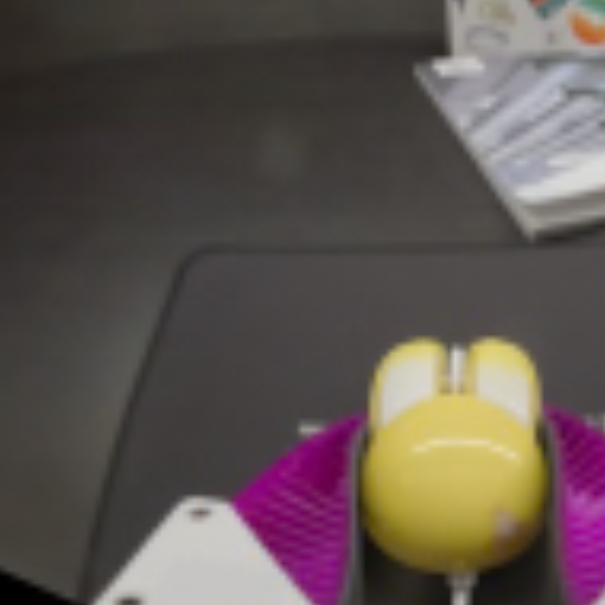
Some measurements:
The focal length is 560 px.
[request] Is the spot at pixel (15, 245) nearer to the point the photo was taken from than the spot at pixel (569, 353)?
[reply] nope
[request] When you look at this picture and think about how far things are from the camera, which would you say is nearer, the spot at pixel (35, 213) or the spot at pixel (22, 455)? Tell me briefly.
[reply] That would be the spot at pixel (22, 455).
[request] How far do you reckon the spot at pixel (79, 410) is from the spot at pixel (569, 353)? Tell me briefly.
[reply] 23 centimetres
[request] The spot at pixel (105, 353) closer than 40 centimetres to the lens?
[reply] yep
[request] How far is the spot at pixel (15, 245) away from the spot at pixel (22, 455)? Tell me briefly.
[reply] I'd say 17 centimetres.
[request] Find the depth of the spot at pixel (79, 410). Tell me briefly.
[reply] Its depth is about 26 centimetres.
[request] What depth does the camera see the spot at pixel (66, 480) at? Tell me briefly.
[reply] Approximately 23 centimetres.
